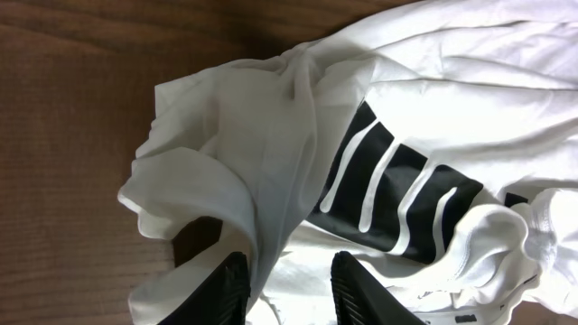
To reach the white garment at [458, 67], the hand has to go right.
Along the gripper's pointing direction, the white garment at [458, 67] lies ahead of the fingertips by 14.7 cm.
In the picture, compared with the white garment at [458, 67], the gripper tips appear lower.
